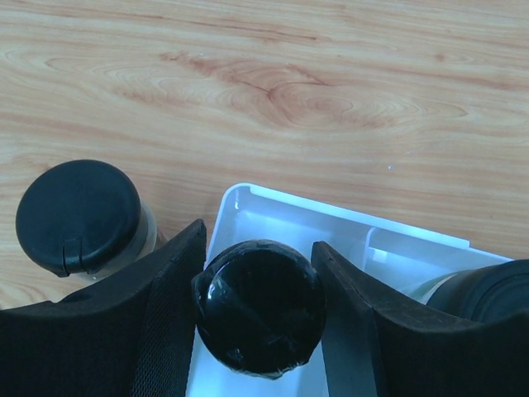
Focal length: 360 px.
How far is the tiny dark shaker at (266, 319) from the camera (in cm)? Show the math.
Actual size ≈ 3.7 cm
Edge pixels: (230, 247), (291, 370)
Size in the image = √((291 - 230)² + (370 - 247)²) = 137 px
Distance from the camera = focal length × actual size / size in the image = 360 × 3.7 / 137 = 9.7 cm
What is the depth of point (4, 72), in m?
0.259
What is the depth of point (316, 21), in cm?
29.2
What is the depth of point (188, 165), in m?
0.242
